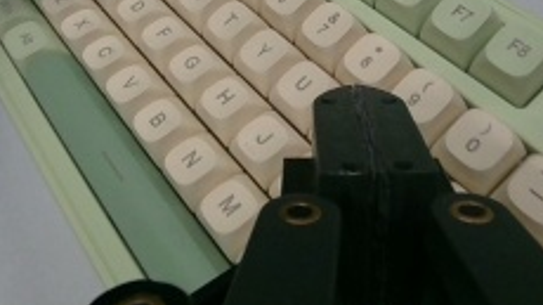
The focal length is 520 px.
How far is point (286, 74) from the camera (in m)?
0.15
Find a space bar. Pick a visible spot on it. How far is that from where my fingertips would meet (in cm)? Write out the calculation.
Where the fingertips would meet: at (349, 124), depth ≈ 11.2 cm
Space bar: at (171, 247), depth ≈ 13.3 cm
Ahead = object depth - fingertip depth = 13.3 - 11.2 = 2.1 cm
Right of the fingertips ≈ -4.4 cm
Down from the fingertips ≈ 3.3 cm
Straight-line distance = √(ahead² + right² + down²) = √(2.1² + (-4.4)² + 3.3²) = 5.9 cm
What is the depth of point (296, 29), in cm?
16.4
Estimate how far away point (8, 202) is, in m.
0.18
